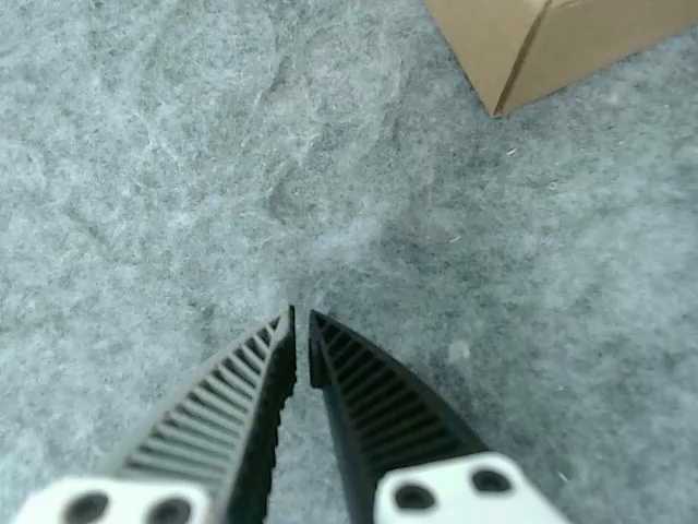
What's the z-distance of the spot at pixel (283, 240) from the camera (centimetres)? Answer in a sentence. The depth is 17.0 cm.
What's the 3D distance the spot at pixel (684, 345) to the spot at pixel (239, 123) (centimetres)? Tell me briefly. Roughly 16.5 cm.
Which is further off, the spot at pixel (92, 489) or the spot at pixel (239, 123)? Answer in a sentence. The more distant is the spot at pixel (239, 123).
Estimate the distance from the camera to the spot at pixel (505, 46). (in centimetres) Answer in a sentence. That's 13.4 cm.
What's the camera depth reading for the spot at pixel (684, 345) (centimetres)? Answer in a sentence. That's 14.7 cm.
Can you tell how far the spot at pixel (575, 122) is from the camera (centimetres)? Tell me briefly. Roughly 16.9 cm.
